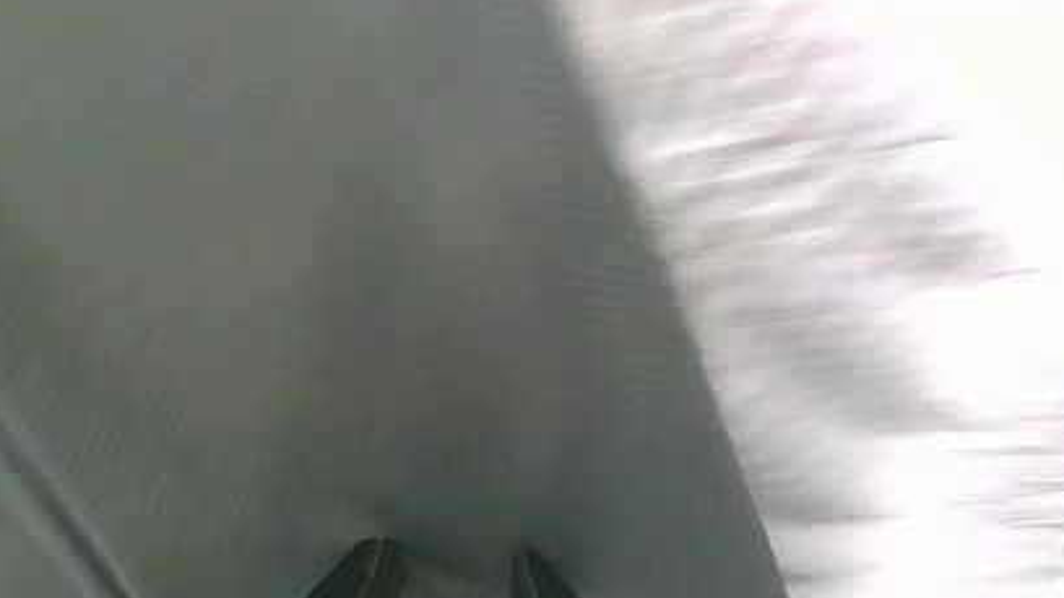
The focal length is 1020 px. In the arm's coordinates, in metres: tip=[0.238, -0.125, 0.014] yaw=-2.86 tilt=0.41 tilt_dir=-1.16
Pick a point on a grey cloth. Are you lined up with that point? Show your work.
Grey cloth: pixel (146, 235)
Where the gripper would land: (450, 554)
Error right in the picture ≈ -0.040 m
Error up in the picture ≈ 0.047 m
Picture right, in the arm's axes = (cos(yaw), sin(yaw)) = (cos(-2.86), sin(-2.86)) = (-0.961, -0.278)
Picture up, in the arm's axes = (-sin(yaw), cos(yaw)) = (0.278, -0.961)
Move = error right × picture right + error up × picture up = -0.040 × (-0.961, -0.278) + 0.047 × (0.278, -0.961) = (0.052, -0.034) m
Goal = tip + move = (0.238, -0.125) + (0.052, -0.034) = (0.290, -0.159) m
Length of the move = √(0.052² + (-0.034)²) = 0.062 m
Lined up (within 0.02 m)? 0.062 ≥ 0.02, so no
